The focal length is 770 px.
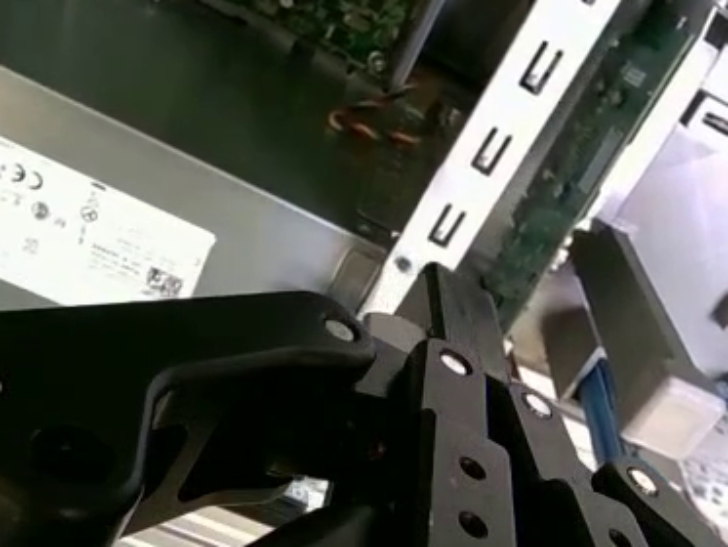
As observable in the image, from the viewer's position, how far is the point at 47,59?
21.9 cm

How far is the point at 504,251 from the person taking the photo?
341 millimetres

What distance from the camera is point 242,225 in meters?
0.217

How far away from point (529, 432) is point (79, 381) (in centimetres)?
6.4

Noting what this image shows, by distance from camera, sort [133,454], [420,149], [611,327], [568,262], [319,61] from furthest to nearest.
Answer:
[568,262] → [319,61] → [611,327] → [420,149] → [133,454]

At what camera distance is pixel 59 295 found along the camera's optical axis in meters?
0.232

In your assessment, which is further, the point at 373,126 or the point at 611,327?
the point at 611,327

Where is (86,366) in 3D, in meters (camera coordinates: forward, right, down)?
(0.082, -0.029, 0.010)

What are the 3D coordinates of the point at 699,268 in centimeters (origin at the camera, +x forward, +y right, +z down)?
(37.3, 16.7, -0.2)

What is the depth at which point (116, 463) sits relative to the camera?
71mm

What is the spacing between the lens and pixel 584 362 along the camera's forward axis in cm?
36.1

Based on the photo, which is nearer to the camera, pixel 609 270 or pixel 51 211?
pixel 51 211

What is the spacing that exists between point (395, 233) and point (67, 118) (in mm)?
91

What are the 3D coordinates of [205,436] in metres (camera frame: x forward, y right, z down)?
(0.099, -0.020, 0.021)

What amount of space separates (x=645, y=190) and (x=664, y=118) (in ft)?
0.297

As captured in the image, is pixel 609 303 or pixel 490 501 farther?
pixel 609 303

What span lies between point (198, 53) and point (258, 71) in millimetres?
25

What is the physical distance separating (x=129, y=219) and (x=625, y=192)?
0.574ft

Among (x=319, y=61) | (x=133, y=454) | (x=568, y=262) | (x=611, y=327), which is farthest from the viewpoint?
(x=568, y=262)

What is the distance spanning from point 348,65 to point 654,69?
0.423 ft

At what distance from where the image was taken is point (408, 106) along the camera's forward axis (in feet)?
0.968

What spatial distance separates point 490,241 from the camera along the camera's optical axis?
0.377 m

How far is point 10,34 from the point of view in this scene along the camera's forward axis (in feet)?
0.723
